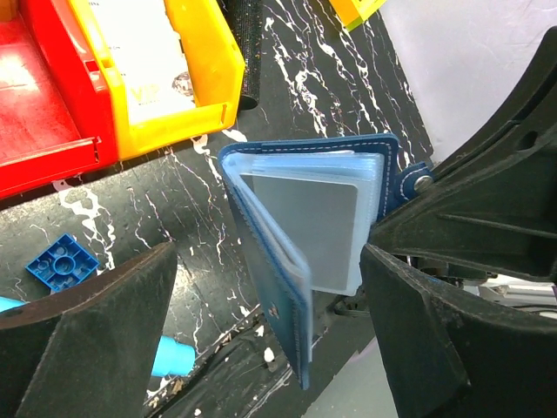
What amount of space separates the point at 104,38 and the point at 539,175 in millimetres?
265

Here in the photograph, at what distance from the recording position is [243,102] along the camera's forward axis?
362 mm

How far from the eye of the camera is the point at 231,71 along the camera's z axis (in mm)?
303

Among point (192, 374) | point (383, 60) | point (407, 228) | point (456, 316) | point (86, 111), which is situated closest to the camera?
point (456, 316)

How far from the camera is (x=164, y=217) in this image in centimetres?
32.0

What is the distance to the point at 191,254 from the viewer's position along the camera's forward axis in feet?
1.087

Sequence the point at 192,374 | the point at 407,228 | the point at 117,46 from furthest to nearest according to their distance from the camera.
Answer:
the point at 192,374, the point at 117,46, the point at 407,228

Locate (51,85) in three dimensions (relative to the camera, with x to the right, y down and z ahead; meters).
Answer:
(-0.180, -0.103, 0.275)

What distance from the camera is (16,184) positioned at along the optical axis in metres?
0.227

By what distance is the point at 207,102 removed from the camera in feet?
1.126

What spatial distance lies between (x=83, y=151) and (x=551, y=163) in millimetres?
276

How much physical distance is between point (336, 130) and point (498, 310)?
0.426 m

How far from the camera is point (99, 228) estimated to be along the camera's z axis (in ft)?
0.939

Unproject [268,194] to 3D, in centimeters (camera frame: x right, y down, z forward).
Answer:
(-0.2, -0.8, 15.0)

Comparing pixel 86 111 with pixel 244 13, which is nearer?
pixel 86 111

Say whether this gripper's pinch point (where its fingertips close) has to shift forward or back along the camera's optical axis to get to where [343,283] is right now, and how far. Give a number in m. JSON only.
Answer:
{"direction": "forward", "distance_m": 0.019}

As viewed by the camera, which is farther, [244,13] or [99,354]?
[244,13]

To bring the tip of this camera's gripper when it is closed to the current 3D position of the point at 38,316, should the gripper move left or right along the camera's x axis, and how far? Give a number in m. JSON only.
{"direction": "left", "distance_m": 0.047}

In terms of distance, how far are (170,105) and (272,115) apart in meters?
0.133

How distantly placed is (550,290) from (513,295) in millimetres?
59

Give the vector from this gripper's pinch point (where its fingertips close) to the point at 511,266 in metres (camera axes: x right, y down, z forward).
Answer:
(0.114, 0.007, 0.008)

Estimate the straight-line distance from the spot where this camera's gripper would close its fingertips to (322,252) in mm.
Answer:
28

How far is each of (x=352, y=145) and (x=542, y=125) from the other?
0.071 meters

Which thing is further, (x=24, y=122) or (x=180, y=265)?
(x=180, y=265)

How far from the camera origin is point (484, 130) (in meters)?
0.158

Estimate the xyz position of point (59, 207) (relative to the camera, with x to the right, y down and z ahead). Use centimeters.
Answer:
(-17.0, -0.3, 27.1)

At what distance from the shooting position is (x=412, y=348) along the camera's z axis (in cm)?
9.8
